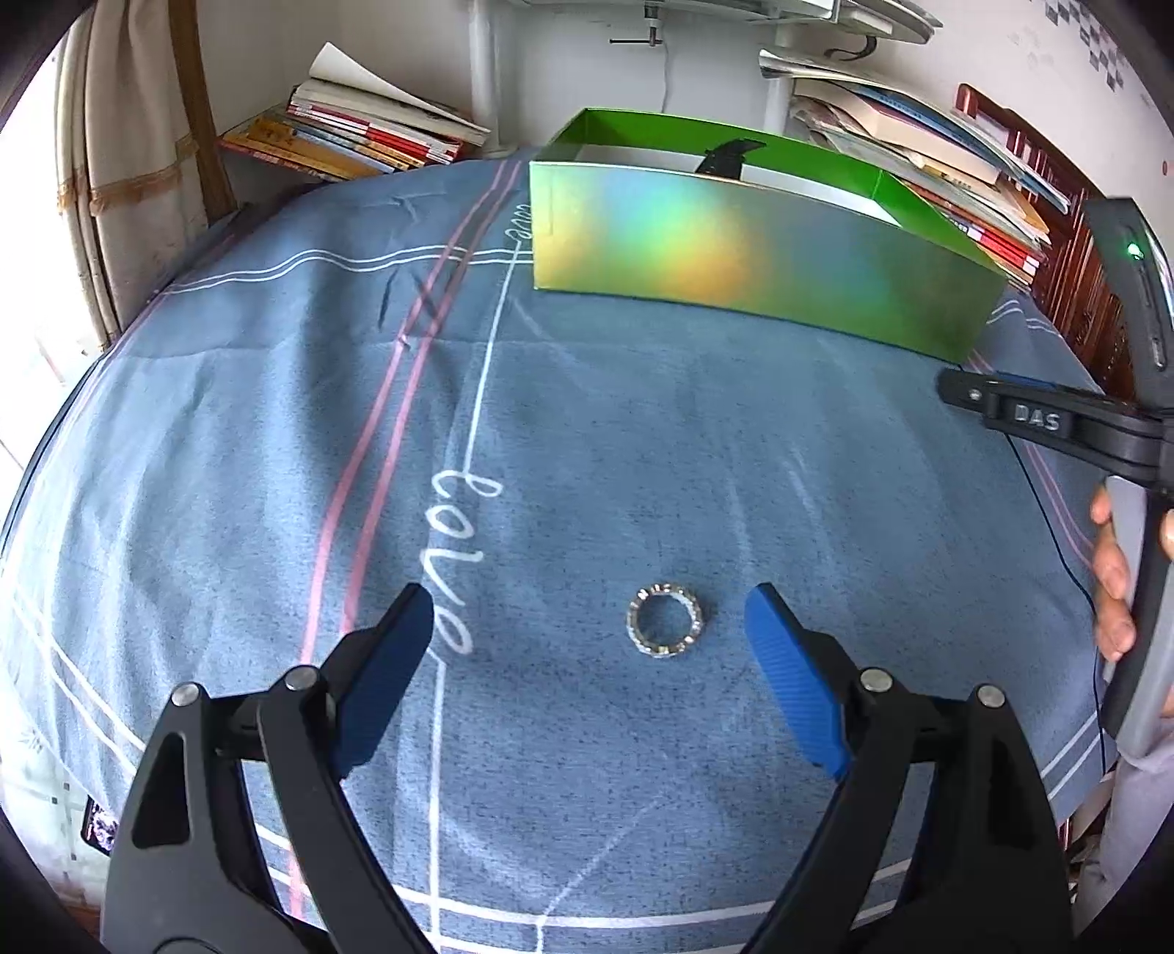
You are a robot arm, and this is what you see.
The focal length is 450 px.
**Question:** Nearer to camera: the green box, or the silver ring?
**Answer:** the silver ring

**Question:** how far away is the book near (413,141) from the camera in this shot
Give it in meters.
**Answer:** 0.353 metres

